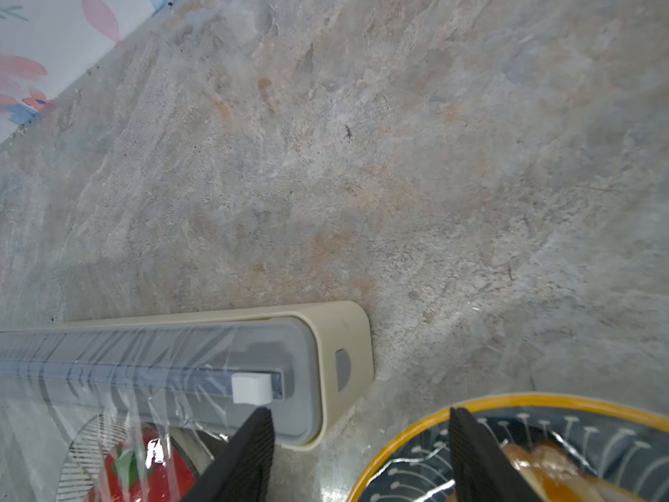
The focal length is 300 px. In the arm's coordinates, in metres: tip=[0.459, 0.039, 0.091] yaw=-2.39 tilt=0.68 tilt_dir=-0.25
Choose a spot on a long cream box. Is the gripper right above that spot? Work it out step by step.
Long cream box: pixel (356, 337)
Where the gripper would land: (423, 364)
Gap right in the picture ≈ -0.032 m
Gap up in the picture ≈ 0.014 m
Picture right, in the arm's axes = (cos(yaw), sin(yaw)) = (cos(-2.39), sin(-2.39)) = (-0.731, -0.683)
Picture up, in the arm's axes = (-sin(yaw), cos(yaw)) = (0.683, -0.731)
Move = gap right · picture right + gap up · picture up = -0.032 · (-0.731, -0.683) + 0.014 · (0.683, -0.731) = (0.033, 0.012) m
Target = tip + move = (0.459, 0.039) + (0.033, 0.012) = (0.492, 0.051) m
Length of the move = √(0.033² + 0.012²) = 0.035 m
Lined up (within 0.02 m)? 0.035 ≥ 0.02, so no
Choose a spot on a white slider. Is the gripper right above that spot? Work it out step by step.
White slider: pixel (249, 387)
Where the gripper would land: (423, 364)
Gap right in the picture ≈ -0.063 m
Gap up in the picture ≈ -0.003 m
Picture right, in the arm's axes = (cos(yaw), sin(yaw)) = (cos(-2.39), sin(-2.39)) = (-0.731, -0.683)
Picture up, in the arm's axes = (-sin(yaw), cos(yaw)) = (0.683, -0.731)
Move = gap right · picture right + gap up · picture up = -0.063 · (-0.731, -0.683) + (-0.003) · (0.683, -0.731) = (0.044, 0.045) m
Target = tip + move = (0.459, 0.039) + (0.044, 0.045) = (0.503, 0.084) m
Length of the move = √(0.044² + 0.045²) = 0.063 m
Lined up (within 0.02 m)? 0.063 ≥ 0.02, so no
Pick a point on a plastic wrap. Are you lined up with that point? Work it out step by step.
Plastic wrap: pixel (96, 392)
Where the gripper would land: (423, 364)
Gap right in the picture ≈ -0.182 m
Gap up in the picture ≈ -0.022 m
Picture right, in the arm's axes = (cos(yaw), sin(yaw)) = (cos(-2.39), sin(-2.39)) = (-0.731, -0.683)
Picture up, in the arm's axes = (-sin(yaw), cos(yaw)) = (0.683, -0.731)
Move = gap right · picture right + gap up · picture up = -0.182 · (-0.731, -0.683) + (-0.022) · (0.683, -0.731) = (0.118, 0.140) m
Target = tip + move = (0.459, 0.039) + (0.118, 0.140) = (0.577, 0.179) m
Length of the move = √(0.118² + 0.140²) = 0.183 m
Lined up (within 0.02 m)? 0.183 ≥ 0.02, so no
